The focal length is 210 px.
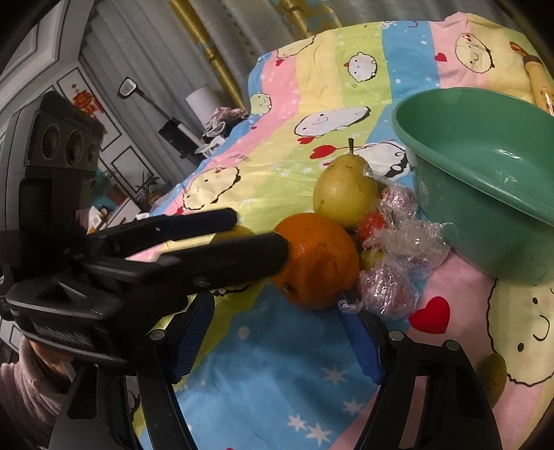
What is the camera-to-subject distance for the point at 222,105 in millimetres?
1050

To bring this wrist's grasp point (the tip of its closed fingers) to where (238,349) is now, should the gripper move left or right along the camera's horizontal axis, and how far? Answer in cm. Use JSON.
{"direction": "left", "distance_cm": 2.9}

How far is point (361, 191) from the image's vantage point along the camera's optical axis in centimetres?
14.8

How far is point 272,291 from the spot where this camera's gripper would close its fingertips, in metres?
0.043

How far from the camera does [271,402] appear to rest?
0.104 m

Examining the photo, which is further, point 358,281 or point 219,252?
point 358,281

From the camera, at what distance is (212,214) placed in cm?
15.1

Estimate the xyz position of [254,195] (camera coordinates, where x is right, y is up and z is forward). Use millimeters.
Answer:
(-30, 59, 298)

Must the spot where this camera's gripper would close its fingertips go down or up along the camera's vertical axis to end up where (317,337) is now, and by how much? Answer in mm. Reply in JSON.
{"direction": "down", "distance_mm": 29}

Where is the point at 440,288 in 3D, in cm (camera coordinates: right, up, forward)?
(10.7, -3.3, 10.4)

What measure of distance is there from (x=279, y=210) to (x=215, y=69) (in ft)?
3.843

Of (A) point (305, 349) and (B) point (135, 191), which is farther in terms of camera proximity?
(B) point (135, 191)

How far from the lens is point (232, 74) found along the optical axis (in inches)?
32.69

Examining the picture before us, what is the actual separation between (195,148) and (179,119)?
14.57 inches

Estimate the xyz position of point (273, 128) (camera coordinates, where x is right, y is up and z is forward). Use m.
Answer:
(-0.005, 0.267, 0.480)

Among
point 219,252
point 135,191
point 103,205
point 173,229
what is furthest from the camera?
point 135,191

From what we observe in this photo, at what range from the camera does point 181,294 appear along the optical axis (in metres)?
0.064

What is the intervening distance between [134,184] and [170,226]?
7.871 ft

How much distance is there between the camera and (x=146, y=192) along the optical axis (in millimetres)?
2039

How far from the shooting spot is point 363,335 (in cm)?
7.9

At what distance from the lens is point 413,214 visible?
130 millimetres

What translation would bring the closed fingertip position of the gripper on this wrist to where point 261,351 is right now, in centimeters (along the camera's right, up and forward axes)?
(-1.0, -4.4, 0.4)

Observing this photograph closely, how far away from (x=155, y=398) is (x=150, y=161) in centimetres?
251.6

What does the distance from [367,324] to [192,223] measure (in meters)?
0.129

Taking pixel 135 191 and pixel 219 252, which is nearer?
pixel 219 252

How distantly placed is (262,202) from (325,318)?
6.86 inches

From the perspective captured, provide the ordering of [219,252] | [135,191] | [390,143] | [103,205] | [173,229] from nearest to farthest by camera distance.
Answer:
[219,252] < [173,229] < [390,143] < [103,205] < [135,191]
